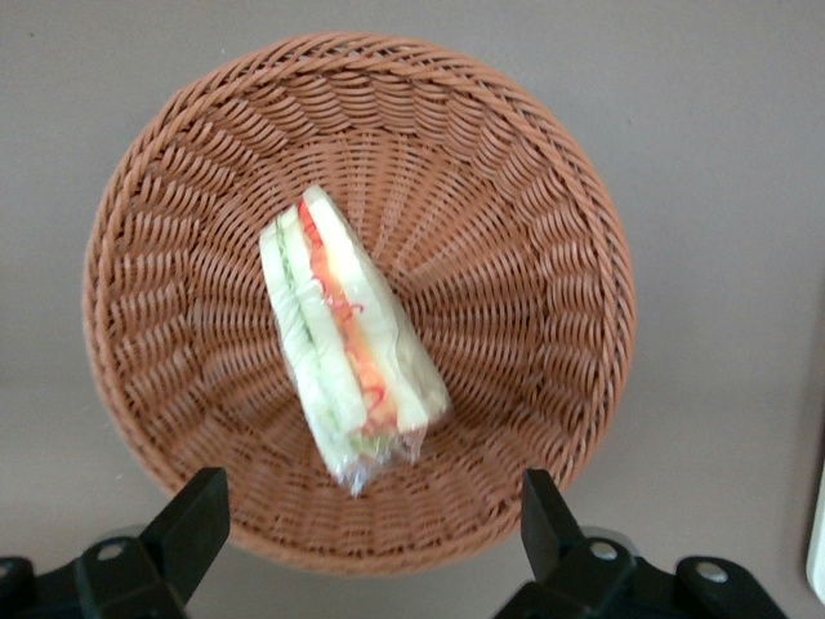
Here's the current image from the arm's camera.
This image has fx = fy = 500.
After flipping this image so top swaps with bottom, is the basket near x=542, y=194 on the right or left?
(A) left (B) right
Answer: (B)
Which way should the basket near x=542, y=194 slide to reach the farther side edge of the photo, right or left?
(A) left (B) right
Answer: (A)
